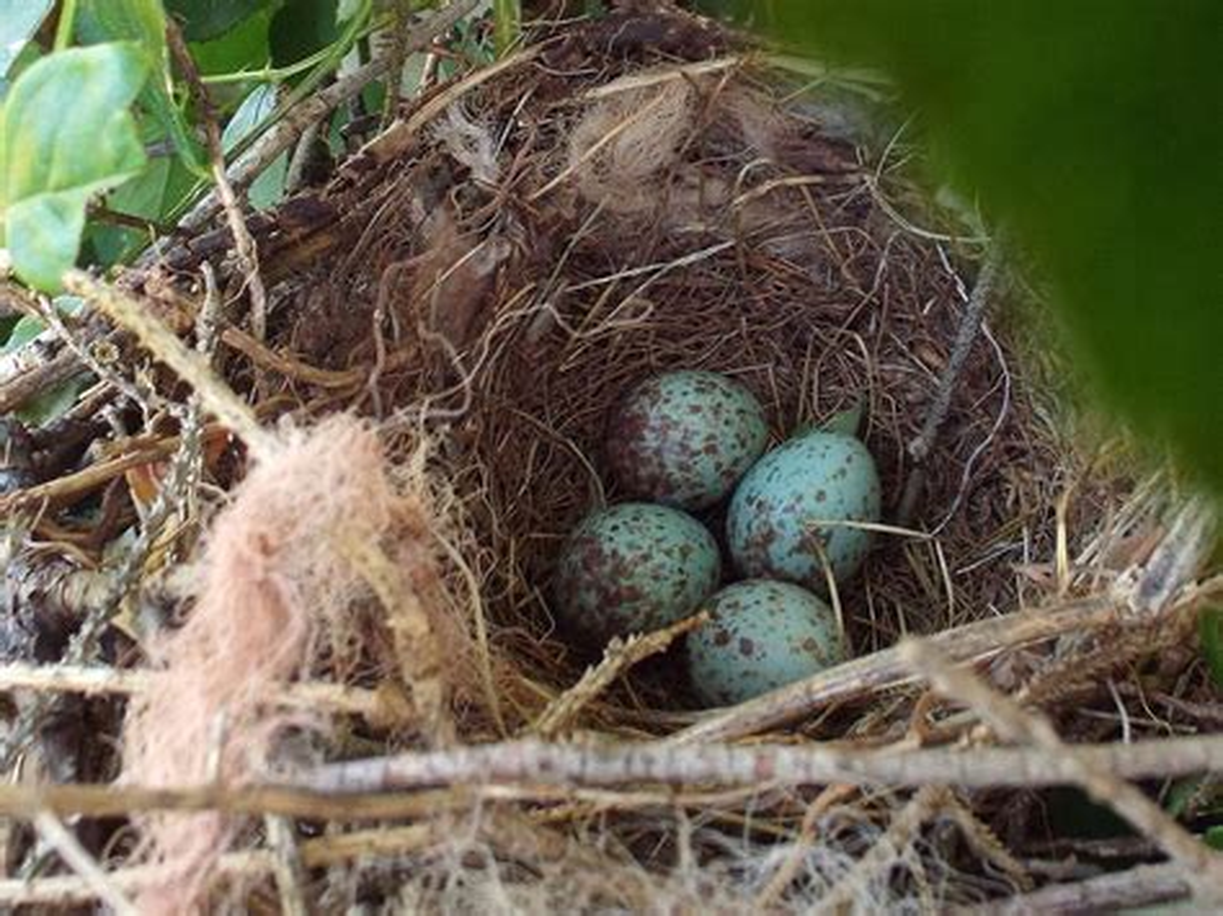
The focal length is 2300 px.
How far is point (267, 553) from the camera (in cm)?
24.2
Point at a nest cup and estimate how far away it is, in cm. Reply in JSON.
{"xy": [651, 282], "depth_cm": 36.3}
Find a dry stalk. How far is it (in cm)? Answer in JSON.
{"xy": [896, 672], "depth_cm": 27.8}
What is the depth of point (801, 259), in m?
0.369
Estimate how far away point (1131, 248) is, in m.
0.173
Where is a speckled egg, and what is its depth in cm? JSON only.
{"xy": [633, 571], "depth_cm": 33.6}
